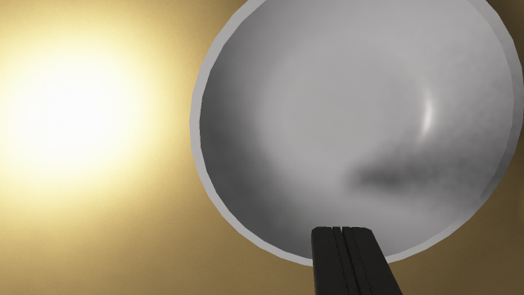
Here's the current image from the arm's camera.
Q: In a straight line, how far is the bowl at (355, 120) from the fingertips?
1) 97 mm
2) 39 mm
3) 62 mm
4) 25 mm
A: 2) 39 mm
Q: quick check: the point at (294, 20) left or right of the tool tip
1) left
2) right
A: 1) left
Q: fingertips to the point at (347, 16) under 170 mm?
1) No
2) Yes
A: 2) Yes
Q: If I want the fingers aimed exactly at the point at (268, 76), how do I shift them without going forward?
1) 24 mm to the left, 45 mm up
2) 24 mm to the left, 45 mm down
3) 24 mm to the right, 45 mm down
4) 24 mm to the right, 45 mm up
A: 1) 24 mm to the left, 45 mm up
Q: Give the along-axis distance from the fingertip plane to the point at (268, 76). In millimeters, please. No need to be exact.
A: 25 mm
